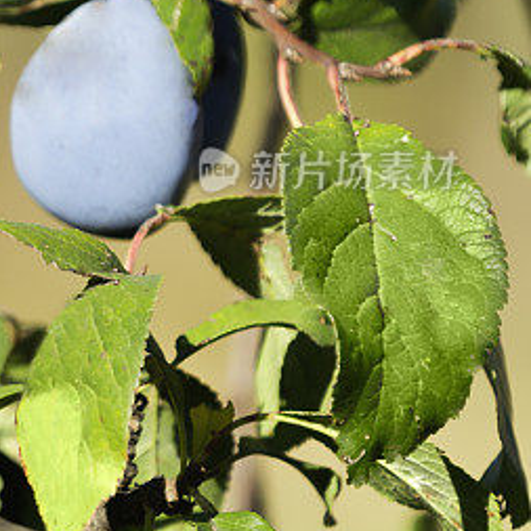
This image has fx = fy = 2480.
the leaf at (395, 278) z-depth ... 43.2 centimetres
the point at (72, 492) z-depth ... 41.5 centimetres
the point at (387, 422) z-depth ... 42.4 centimetres
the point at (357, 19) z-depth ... 52.2 centimetres
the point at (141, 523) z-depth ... 46.4 centimetres
